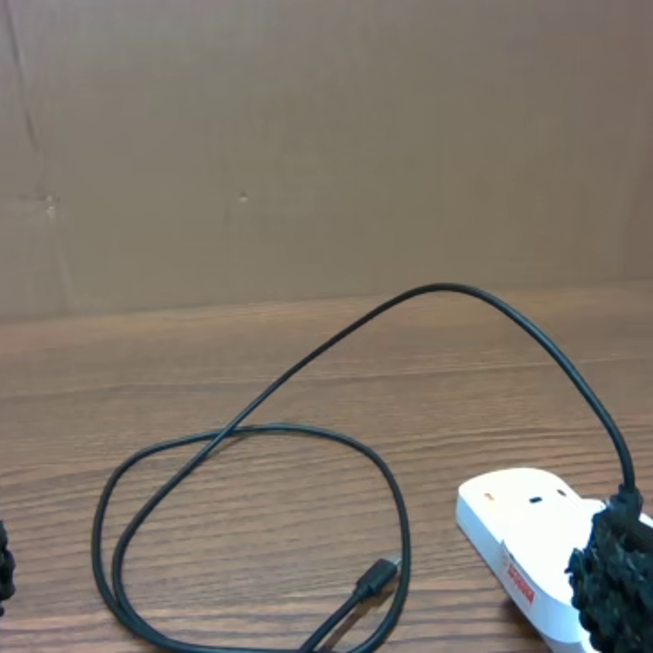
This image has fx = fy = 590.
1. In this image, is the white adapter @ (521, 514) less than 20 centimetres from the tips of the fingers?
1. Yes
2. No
2
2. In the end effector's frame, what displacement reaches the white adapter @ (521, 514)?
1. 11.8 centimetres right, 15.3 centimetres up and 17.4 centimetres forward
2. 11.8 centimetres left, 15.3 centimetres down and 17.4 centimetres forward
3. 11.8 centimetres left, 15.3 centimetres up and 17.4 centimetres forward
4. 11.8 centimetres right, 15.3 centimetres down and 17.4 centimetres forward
4
